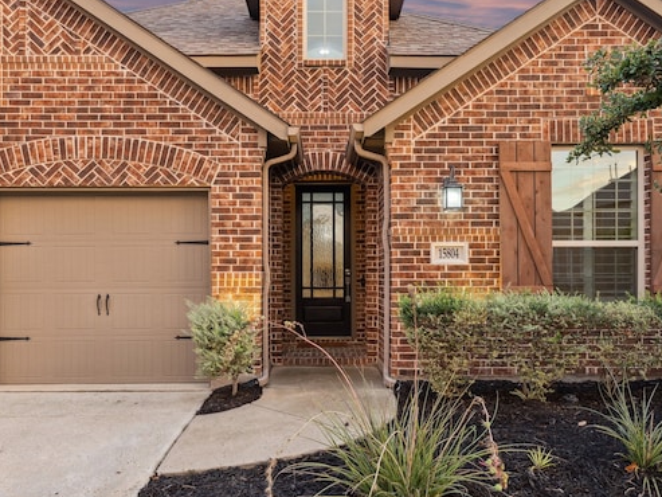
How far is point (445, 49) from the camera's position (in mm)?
7804

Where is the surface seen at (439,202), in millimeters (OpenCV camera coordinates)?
(1277, -543, 6086)

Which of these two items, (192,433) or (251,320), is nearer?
(192,433)

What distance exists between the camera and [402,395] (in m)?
5.52

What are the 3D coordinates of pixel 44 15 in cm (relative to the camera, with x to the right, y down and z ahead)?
(-333, -271, 597)

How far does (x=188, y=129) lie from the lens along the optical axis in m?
6.04

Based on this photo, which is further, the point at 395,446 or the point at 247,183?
the point at 247,183

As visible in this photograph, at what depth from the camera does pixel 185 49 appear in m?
7.64

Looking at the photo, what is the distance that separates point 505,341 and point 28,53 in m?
6.24

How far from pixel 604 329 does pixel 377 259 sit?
113 inches

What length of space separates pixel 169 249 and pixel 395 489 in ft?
14.3

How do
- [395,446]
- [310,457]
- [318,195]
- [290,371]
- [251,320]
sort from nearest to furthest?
[395,446] < [310,457] < [251,320] < [290,371] < [318,195]

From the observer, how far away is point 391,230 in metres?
6.08

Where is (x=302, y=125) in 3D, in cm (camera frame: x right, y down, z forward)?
(-41, -179, 753)

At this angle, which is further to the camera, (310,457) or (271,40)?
(271,40)

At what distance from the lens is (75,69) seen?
599 cm

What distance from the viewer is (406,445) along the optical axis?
9.33 feet

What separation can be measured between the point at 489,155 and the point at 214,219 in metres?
3.33

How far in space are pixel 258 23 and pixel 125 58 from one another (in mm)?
3472

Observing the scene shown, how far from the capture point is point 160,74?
6.01 meters

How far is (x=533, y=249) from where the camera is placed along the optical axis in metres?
5.90

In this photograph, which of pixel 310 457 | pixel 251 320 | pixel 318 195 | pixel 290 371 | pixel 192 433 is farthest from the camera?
pixel 318 195

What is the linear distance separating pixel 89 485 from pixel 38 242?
375 cm
